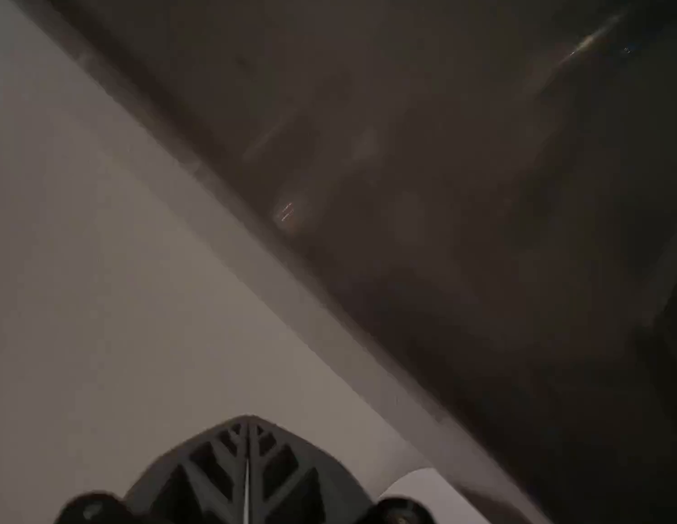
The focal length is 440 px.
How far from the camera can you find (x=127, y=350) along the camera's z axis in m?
0.380

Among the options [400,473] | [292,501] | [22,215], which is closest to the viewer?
[292,501]

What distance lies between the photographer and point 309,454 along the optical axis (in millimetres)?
99

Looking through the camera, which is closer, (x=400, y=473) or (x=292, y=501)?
(x=292, y=501)

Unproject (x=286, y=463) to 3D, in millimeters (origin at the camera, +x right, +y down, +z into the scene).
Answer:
(-11, 49, 102)

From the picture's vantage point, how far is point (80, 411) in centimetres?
36.9

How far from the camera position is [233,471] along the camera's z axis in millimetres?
93

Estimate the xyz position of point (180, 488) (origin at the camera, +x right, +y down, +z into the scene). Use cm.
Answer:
(-3.3, 5.0, 8.7)

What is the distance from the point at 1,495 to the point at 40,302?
0.686ft

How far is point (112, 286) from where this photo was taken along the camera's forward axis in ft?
1.231

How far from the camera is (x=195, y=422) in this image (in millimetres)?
397

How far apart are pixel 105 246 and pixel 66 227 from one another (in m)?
0.040

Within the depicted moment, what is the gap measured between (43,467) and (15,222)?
0.797ft

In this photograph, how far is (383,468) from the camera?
443mm

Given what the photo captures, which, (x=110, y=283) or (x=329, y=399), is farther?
(x=329, y=399)

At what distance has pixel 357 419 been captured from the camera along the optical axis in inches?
17.08

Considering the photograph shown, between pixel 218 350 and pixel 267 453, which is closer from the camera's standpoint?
pixel 267 453

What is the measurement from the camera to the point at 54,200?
36.0 centimetres

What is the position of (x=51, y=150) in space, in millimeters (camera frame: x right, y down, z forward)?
(-256, -107, 358)

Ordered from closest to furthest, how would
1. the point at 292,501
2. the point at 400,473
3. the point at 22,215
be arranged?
the point at 292,501 → the point at 22,215 → the point at 400,473

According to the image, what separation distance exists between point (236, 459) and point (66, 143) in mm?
378

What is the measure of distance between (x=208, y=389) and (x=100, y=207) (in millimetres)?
200

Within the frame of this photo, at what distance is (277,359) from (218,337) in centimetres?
6.2
